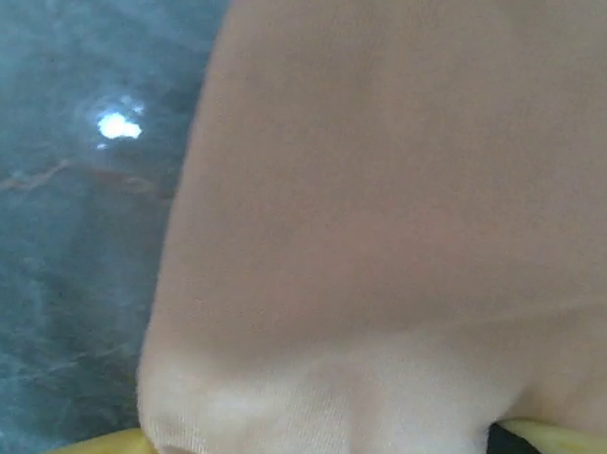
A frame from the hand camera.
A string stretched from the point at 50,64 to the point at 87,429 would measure 6.4 centimetres.
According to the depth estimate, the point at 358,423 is 8.6 centimetres from the camera.
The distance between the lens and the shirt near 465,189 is 6.8 centimetres.
